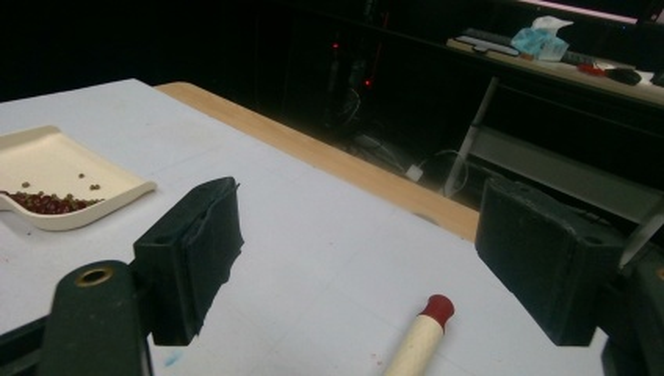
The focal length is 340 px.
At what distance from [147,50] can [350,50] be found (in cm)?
100.3

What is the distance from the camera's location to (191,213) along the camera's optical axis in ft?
0.253

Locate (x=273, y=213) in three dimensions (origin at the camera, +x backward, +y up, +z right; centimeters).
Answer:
(-36.0, -2.8, -6.1)

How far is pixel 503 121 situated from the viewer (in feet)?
4.923

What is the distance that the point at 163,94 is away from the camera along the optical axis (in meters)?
0.560

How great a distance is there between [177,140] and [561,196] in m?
1.815

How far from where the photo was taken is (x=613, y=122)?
1.287m

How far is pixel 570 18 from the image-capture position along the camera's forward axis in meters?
1.286

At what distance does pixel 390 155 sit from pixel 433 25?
27.97 inches

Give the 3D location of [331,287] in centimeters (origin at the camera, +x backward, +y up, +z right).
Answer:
(-29.1, -8.5, 0.0)

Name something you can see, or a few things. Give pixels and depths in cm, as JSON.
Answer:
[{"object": "red-tipped handle", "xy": [418, 336], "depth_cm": 24.0}]

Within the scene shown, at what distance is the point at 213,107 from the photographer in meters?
0.592

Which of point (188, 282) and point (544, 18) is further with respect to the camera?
point (544, 18)

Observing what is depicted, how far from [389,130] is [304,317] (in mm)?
1820

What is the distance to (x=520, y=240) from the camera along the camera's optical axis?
0.082 meters

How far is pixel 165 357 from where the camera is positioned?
0.222 metres

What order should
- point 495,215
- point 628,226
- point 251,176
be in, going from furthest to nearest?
1. point 628,226
2. point 251,176
3. point 495,215

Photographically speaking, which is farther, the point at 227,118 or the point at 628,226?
the point at 628,226
